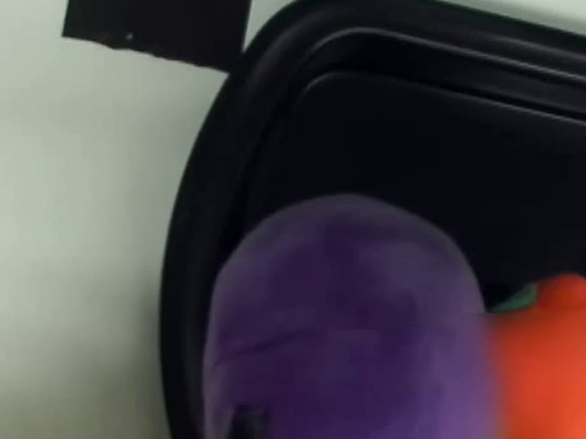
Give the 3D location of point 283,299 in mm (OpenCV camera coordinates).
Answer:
(-2, 17, 199)

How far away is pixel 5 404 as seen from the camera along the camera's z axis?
0.854ft

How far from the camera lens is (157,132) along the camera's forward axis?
273 mm

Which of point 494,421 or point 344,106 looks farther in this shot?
point 344,106

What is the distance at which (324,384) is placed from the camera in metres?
0.189

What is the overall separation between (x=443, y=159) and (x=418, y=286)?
0.285 feet

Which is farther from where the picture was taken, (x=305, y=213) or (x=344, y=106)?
(x=344, y=106)

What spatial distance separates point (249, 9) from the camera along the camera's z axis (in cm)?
28.0

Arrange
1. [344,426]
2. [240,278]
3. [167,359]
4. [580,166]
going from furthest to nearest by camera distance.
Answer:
[580,166]
[167,359]
[240,278]
[344,426]

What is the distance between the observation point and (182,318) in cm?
23.9

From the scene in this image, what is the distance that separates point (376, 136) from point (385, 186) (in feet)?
0.048

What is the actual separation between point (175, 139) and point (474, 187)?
0.292 ft

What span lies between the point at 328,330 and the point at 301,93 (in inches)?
3.79

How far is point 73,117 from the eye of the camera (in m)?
0.271

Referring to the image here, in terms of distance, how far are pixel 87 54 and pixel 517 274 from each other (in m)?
0.140

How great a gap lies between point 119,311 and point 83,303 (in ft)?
0.033

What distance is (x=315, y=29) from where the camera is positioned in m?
0.254

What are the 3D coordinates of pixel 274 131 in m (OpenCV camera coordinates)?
(-0.005, -0.024, 0.261)

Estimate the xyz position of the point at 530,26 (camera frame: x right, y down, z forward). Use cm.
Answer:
(6.6, -5.3, 26.3)

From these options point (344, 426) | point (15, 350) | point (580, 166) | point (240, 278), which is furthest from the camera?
point (580, 166)

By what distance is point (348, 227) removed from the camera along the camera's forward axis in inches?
8.20

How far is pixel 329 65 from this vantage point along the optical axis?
266 millimetres

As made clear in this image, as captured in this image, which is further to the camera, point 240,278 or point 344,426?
point 240,278
